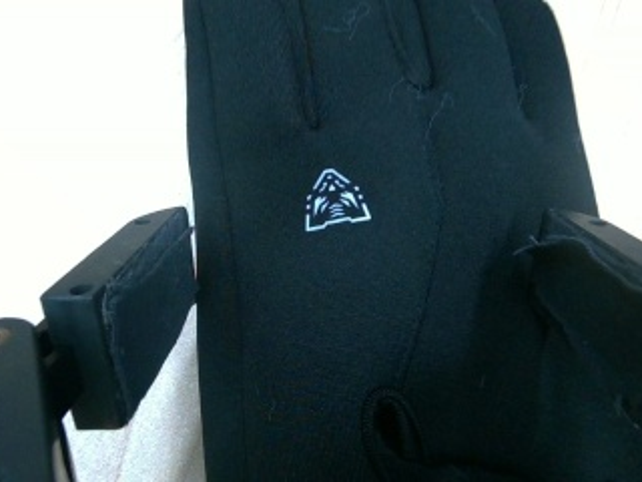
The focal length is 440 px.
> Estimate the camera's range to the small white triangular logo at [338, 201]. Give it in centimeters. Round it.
11 cm.
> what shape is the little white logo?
it's roughly a triangle, with the point at the top.
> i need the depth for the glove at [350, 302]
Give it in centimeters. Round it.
10 cm.
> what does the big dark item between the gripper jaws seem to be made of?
it seems to be made of a soft, stretchy fabric.
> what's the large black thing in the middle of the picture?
a black glove
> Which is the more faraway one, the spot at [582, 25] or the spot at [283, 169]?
The spot at [582, 25].
